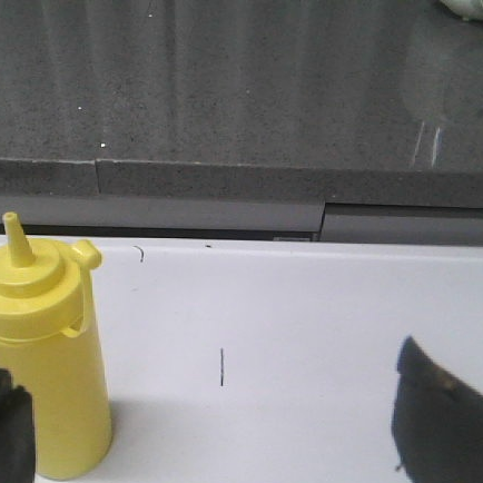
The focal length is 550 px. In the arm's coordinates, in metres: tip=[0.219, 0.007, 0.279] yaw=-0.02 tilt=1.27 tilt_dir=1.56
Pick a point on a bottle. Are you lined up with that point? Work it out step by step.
Bottle: pixel (52, 346)
Going straight down, the gripper lands: below the picture
Gap right in the picture ~ -0.081 m
Gap up in the picture ~ 0.122 m
Picture right, in the arm's axes = (cos(yaw), sin(yaw)) = (cos(-0.02), sin(-0.02)) = (1.000, -0.020)
Picture up, in the arm's axes = (-sin(yaw), cos(yaw)) = (0.020, 1.000)
Move = gap right * picture right + gap up * picture up = -0.081 * (1.000, -0.020) + 0.122 * (0.020, 1.000) = (-0.079, 0.124) m
New position = tip + move = (0.219, 0.007) + (-0.079, 0.124) = (0.140, 0.131) m
Distance to move = sqrt((-0.079)**2 + 0.124**2) = 0.147 m
Lined up (within 0.02 m)? 0.147 >= 0.02, so no
